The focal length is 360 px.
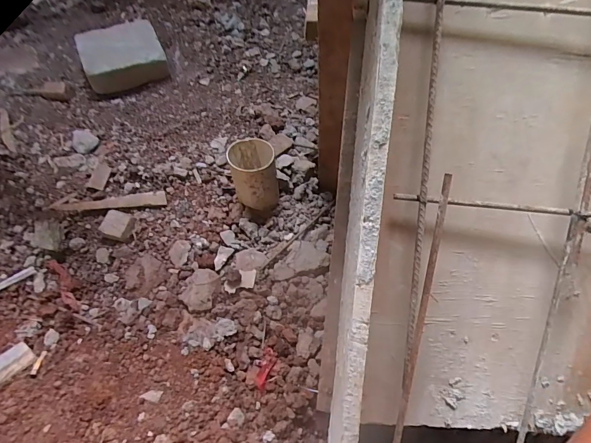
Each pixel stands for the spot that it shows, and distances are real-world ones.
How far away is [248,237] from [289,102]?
0.395 m

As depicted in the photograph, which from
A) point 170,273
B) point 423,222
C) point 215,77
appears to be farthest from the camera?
point 215,77

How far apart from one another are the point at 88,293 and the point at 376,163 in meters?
0.608

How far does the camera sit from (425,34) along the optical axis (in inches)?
17.94

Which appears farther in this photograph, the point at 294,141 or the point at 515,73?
the point at 294,141

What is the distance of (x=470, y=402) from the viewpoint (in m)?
0.507

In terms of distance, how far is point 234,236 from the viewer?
2.381ft

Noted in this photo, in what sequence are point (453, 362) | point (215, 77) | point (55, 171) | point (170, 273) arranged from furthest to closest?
point (215, 77), point (55, 171), point (170, 273), point (453, 362)

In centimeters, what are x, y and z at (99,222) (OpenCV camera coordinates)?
(-39.7, 0.2, 73.5)

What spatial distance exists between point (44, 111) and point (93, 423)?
747mm

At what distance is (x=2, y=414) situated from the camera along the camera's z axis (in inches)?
20.48

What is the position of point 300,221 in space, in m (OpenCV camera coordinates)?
(0.010, -0.001, 0.759)

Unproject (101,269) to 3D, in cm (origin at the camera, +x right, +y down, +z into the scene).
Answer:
(-37.2, 9.3, 69.7)

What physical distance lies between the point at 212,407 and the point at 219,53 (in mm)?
866

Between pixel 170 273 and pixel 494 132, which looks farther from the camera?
pixel 170 273

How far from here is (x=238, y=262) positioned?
2.313 ft

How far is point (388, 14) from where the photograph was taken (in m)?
0.296

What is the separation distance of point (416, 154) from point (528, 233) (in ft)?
0.594

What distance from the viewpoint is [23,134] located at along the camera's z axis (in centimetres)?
85.7

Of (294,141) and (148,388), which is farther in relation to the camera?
(294,141)

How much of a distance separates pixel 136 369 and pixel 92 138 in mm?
541

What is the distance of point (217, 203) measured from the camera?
0.764 m

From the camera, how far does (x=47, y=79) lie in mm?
949
